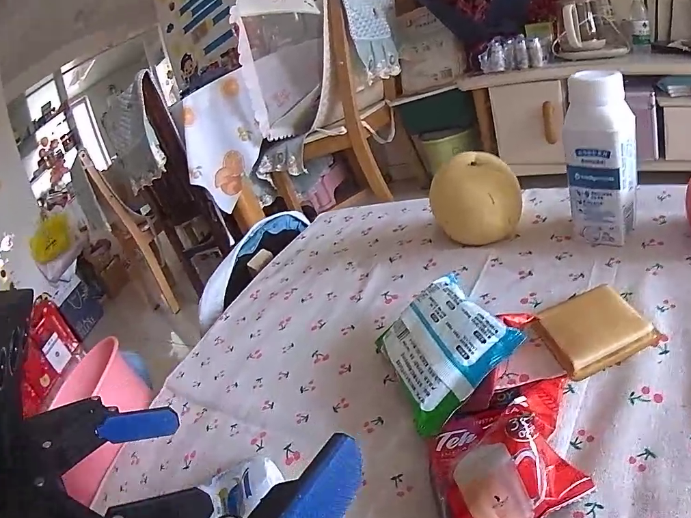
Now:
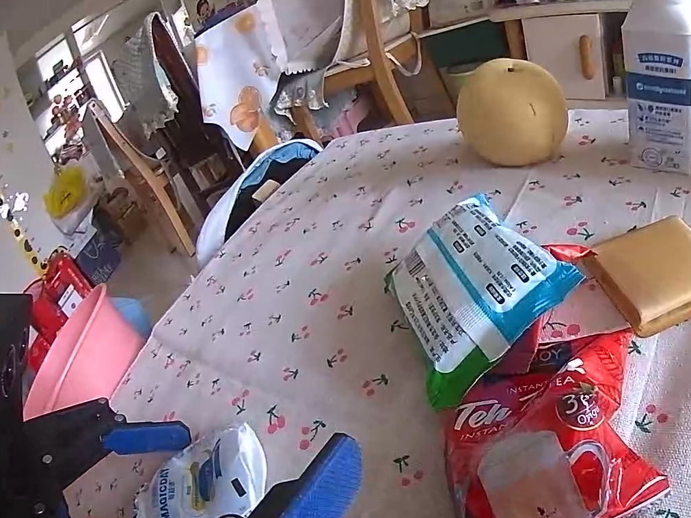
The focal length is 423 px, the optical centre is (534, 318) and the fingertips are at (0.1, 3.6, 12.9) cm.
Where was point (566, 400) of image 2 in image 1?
[511, 422]
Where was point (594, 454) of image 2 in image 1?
[531, 457]
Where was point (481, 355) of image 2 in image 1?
[454, 396]
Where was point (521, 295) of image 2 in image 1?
[481, 353]
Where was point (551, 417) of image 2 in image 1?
[502, 435]
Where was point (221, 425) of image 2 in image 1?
[244, 460]
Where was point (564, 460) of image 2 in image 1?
[511, 462]
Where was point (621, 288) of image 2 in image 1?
[559, 345]
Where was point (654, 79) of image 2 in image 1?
[588, 170]
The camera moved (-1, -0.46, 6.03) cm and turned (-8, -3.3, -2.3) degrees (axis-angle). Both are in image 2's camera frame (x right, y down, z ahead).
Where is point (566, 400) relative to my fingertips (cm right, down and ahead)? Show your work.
In image 1: (511, 422)
Lens distortion: small
Corrected for the turn = (511, 422) rotated by (8, 3.3, 2.3) degrees = (533, 360)
Disparity in y = 360 - 400 = -40 px
Pixels from centre = 360 - 318 = 42 px
Depth = (focal length * move down - pixels from centre * move ahead) / disparity = (423 * (-0.46) - 42 * 6.03) / (-40) = (-194.58 - 253.26) / (-40) = -447.84 / (-40) = 11.2 cm
Right of the camera = (x - centre x) * depth / focal length = (566 - 534) * 11.2 / 423 = 0.8 cm
Down from the camera = (y - centre y) * depth / focal length = (400 - 318) * 11.2 / 423 = 2.2 cm
Offset = (right, down, depth) - fingertips = (0.8, 2.2, 11.2) - (0.1, 3.6, 12.9) = (0.7, -1.4, -1.7) cm
Would the fingertips close on that exact spot? no
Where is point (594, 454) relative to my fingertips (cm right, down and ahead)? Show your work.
In image 1: (531, 457)
Lens distortion: small
Corrected for the turn = (531, 457) rotated by (8, 3.3, 2.3) degrees = (551, 394)
Disparity in y = 394 - 454 = -60 px
Pixels from centre = 394 - 318 = 76 px
Depth = (focal length * move down - pixels from centre * move ahead) / disparity = (423 * (-0.46) - 76 * 6.03) / (-60) = (-194.58 - 458.28) / (-60) = -652.86 / (-60) = 10.9 cm
Right of the camera ~ 1.6 cm
Down from the camera ~ 3.7 cm
Offset = (right, down, depth) - fingertips = (1.6, 3.7, 10.9) - (0.1, 3.6, 12.9) = (1.5, 0.1, -2.0) cm
Would the fingertips close on that exact spot? yes
